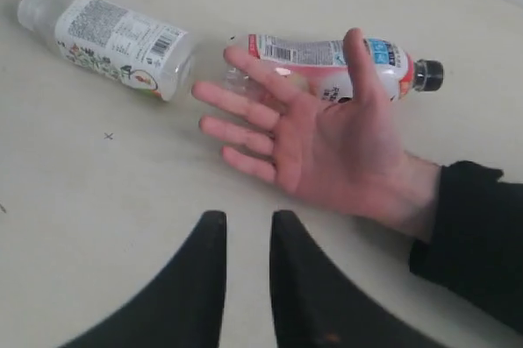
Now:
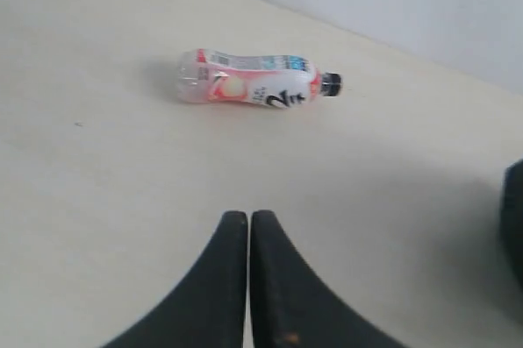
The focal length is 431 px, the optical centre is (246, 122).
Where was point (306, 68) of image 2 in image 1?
[395, 61]
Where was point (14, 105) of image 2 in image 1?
[35, 113]
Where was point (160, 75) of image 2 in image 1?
[204, 60]
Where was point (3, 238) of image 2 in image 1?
[31, 296]
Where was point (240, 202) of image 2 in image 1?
hidden
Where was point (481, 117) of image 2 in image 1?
out of view
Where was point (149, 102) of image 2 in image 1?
[191, 102]
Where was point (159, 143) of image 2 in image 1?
[204, 161]
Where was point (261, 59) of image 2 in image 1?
[333, 47]
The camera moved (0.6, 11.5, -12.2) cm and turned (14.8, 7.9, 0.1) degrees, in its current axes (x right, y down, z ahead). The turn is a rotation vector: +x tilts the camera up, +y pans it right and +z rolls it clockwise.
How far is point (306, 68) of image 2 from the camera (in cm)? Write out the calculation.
In image 1: (395, 61)
Lens distortion: small
Without the rotation = (395, 61) rotated by (-14.8, -7.9, -0.1) degrees = (331, 173)
Disparity in y = 173 - 68 = 105 px
Pixels from centre = 173 - 122 = 51 px
Depth = (focal length * move down - pixels from centre * move ahead) / disparity = (431 * 11.5 - 51 * (-12.2)) / 105 = (4956.5 - (-622.2)) / 105 = 5578.7 / 105 = 53.1 cm
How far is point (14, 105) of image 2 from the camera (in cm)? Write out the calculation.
In image 1: (35, 113)
Lens distortion: small
Without the rotation = (35, 113) rotated by (-14.8, -7.9, -0.1) degrees = (-53, 231)
Disparity in y = 231 - 105 = 126 px
Pixels from centre = 231 - 122 = 109 px
Depth = (focal length * move down - pixels from centre * move ahead) / disparity = (431 * 11.5 - 109 * (-12.2)) / 126 = (4956.5 - (-1329.8)) / 126 = 6286.3 / 126 = 49.9 cm
